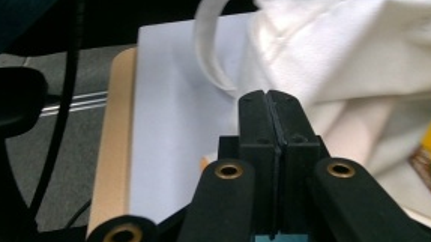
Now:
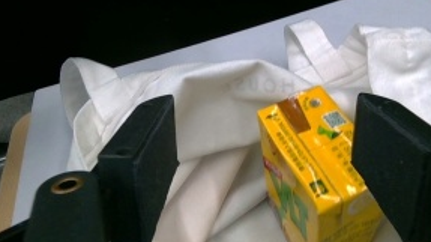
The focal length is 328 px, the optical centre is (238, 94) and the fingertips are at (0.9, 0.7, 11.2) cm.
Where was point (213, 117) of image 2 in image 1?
[382, 58]
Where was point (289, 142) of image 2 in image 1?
out of view
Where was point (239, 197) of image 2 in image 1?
[387, 149]
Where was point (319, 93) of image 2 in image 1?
out of view
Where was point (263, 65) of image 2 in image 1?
out of view
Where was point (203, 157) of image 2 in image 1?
[352, 100]
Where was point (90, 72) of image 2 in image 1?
out of view
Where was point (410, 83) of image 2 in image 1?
out of view
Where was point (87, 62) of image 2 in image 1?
out of view
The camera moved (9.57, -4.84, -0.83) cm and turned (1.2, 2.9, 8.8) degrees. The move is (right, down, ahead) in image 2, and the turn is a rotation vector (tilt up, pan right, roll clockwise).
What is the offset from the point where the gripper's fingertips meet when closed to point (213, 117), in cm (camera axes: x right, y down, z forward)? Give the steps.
Match in image 1: (382, 58)
Lens distortion: small
Corrected for the turn = (382, 58) rotated by (-1.2, -2.9, -8.8) degrees = (356, 46)
Disparity in x = 356 − 213 = 143 px
Pixels from centre = 356 − 238 = 118 px
Depth = (focal length × move right − pixels from centre × move ahead) / disparity = (328 × 9.57 − 118 × (-0.83)) / 143 = (3138.96 − (-97.94)) / 143 = 3236.9 / 143 = 22.6 cm
Right of the camera = (x − centre x) × depth / focal length = (213 − 238) × 22.6 / 328 = -1.7 cm
Down from the camera = (y − centre y) × depth / focal length = (117 − 94) × 22.6 / 328 = 1.6 cm
Offset = (right, down, depth) − fingertips = (-1.7, 1.6, 22.6) − (0.9, 0.7, 11.2) = (-2.6, 0.9, 11.4) cm
Between the fingers? no
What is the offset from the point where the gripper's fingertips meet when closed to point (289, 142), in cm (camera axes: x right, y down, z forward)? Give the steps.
Match in image 1: out of view, so can't triangulate
Depth by eye ≈ 15.8 cm
Right of the camera = (x − centre x) × depth / focal length = (289 − 238) × 15.8 / 328 = 2.5 cm
Down from the camera = (y − centre y) × depth / focal length = (142 − 94) × 15.8 / 328 = 2.3 cm
Offset = (right, down, depth) − fingertips = (2.5, 2.3, 15.8) − (0.9, 0.7, 11.2) = (1.6, 1.6, 4.6) cm
Between the fingers? no
